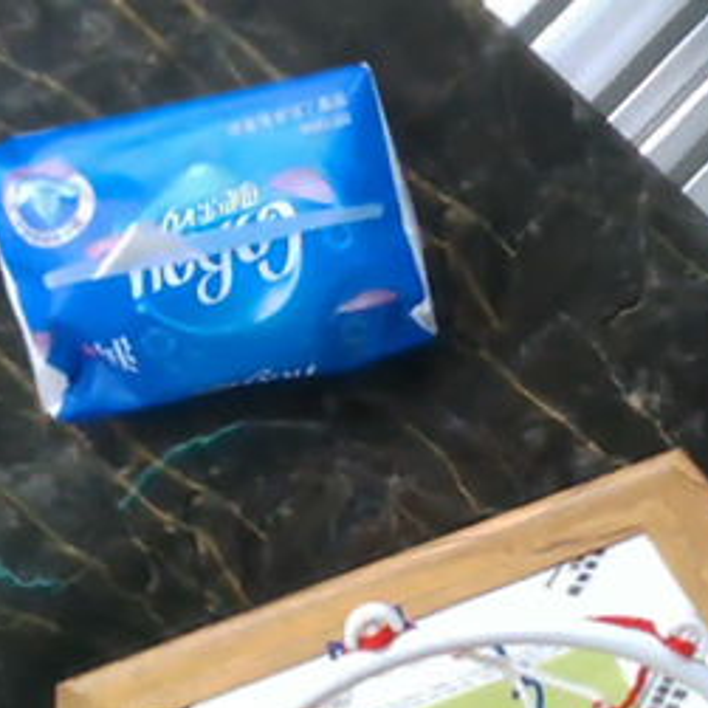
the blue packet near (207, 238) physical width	9.6 cm
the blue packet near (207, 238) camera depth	42.7 cm
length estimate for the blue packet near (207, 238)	13.8 cm
